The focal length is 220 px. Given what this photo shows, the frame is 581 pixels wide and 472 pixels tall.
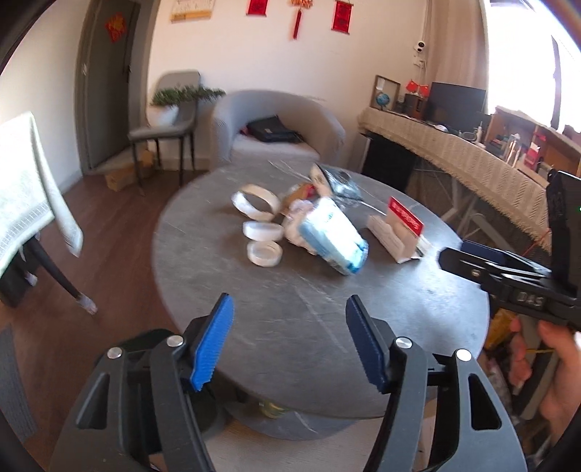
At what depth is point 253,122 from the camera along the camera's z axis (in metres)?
1.329

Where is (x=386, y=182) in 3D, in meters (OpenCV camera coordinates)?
(0.779, -0.465, 1.620)

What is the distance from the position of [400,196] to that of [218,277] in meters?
0.411

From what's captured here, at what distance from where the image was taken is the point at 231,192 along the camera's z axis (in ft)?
1.058

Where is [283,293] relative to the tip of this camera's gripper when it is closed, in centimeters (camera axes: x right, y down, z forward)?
(-0.4, 1.2, 6.1)

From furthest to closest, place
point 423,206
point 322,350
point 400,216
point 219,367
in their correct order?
point 423,206 → point 400,216 → point 322,350 → point 219,367

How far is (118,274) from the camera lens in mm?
749

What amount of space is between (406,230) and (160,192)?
1.509m

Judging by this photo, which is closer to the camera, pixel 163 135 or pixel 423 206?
pixel 423 206

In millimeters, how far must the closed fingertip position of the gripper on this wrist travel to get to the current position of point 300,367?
55

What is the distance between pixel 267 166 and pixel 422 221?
317 millimetres

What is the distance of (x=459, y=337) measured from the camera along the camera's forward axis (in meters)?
0.164

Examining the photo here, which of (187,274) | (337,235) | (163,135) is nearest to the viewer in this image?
(187,274)

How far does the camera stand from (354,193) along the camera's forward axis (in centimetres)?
28.0

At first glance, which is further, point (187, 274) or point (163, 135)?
point (163, 135)

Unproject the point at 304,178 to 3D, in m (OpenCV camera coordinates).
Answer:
(0.030, -0.118, 0.411)

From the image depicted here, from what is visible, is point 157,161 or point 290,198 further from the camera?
point 157,161

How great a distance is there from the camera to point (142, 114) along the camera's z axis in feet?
4.275

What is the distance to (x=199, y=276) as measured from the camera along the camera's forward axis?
0.621 ft

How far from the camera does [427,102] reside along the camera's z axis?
1.295m

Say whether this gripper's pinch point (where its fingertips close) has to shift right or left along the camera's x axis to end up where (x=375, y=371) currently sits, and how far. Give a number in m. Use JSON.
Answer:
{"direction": "right", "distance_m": 0.033}

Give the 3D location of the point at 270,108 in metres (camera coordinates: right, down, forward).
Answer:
(-0.125, -0.919, 1.360)

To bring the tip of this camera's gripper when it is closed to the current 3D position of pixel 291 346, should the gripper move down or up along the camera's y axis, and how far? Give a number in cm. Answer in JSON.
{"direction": "down", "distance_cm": 4.3}

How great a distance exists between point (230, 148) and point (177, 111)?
592 mm

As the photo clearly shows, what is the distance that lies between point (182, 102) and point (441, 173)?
1880mm

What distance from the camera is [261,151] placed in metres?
1.066

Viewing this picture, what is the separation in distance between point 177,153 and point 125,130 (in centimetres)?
130.1
